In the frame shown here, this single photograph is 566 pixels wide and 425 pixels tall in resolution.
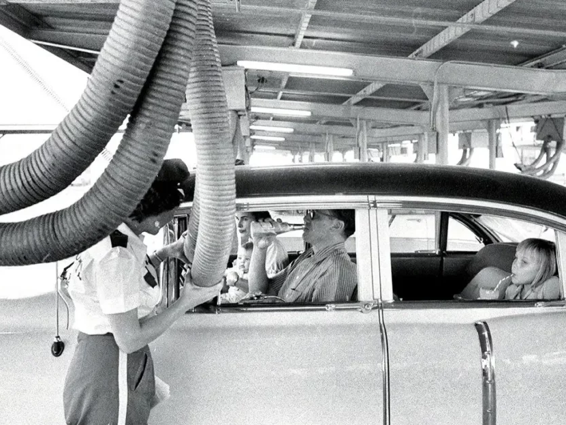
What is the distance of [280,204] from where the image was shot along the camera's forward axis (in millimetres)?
2608

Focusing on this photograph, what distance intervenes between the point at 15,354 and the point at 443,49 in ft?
26.2

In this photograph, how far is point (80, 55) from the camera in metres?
8.42

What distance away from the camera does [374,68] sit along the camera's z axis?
27.7 feet

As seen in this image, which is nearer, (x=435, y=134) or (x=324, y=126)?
(x=435, y=134)

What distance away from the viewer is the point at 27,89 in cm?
412

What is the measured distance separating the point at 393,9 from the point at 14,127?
14.9ft

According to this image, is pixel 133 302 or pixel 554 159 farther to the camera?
pixel 554 159

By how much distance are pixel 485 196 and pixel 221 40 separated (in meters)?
6.12

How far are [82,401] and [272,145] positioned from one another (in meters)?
26.9

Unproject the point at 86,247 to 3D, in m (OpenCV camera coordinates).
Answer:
(-0.50, 0.09, 1.51)

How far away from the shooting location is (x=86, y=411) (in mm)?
1949

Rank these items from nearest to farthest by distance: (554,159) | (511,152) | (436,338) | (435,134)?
(436,338), (435,134), (554,159), (511,152)

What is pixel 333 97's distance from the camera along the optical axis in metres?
14.3

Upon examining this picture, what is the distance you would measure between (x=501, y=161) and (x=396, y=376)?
31.5 meters

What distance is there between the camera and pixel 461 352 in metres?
2.41

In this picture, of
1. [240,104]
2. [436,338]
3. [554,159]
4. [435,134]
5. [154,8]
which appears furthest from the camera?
[554,159]

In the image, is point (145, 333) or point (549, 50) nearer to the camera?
point (145, 333)

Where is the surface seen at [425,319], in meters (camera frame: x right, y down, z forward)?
(0.62, 0.47, 2.51)

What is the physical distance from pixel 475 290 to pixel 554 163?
36.3ft

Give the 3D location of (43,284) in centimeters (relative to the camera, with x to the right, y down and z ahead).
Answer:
(-113, 34, 278)

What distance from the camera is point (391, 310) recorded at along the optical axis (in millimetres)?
2509

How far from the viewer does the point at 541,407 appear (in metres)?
2.40
